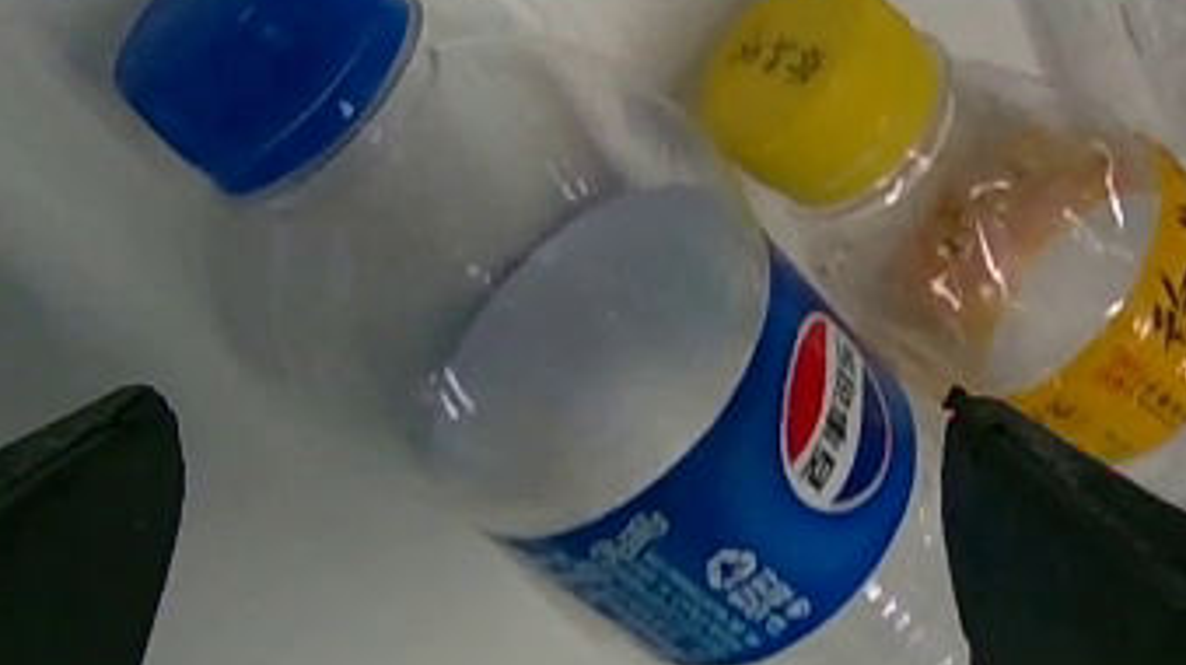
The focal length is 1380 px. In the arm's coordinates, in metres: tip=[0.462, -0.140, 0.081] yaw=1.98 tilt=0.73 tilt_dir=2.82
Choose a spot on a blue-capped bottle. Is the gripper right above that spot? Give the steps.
Blue-capped bottle: pixel (495, 253)
Spot straight below the gripper: (347, 252)
Error right in the picture ≈ 0.023 m
Error up in the picture ≈ -0.005 m
Picture right, in the arm's axes = (cos(yaw), sin(yaw)) = (cos(1.98), sin(1.98)) = (-0.398, 0.917)
Picture up, in the arm's axes = (-sin(yaw), cos(yaw)) = (-0.917, -0.398)
Move = error right · picture right + error up · picture up = 0.023 · (-0.398, 0.917) + (-0.005) · (-0.917, -0.398) = (-0.005, 0.023) m
Target = tip + move = (0.462, -0.140) + (-0.005, 0.023) = (0.457, -0.117) m
Distance to move = √((-0.005)² + 0.023²) = 0.024 m
Lined up (within 0.02 m)? 0.024 ≥ 0.02, so no
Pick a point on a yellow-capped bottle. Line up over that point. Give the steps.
Yellow-capped bottle: pixel (1030, 257)
Spot straight below the gripper: (347, 252)
Error right in the picture ≈ 0.089 m
Error up in the picture ≈ -0.003 m
Picture right, in the arm's axes = (cos(yaw), sin(yaw)) = (cos(1.98), sin(1.98)) = (-0.398, 0.917)
Picture up, in the arm's axes = (-sin(yaw), cos(yaw)) = (-0.917, -0.398)
Move = error right · picture right + error up · picture up = 0.089 · (-0.398, 0.917) + (-0.003) · (-0.917, -0.398) = (-0.033, 0.083) m
Target = tip + move = (0.462, -0.140) + (-0.033, 0.083) = (0.429, -0.057) m
Distance to move = √((-0.033)² + 0.083²) = 0.089 m
Lined up already (within 0.02 m)? 0.089 ≥ 0.02, so no
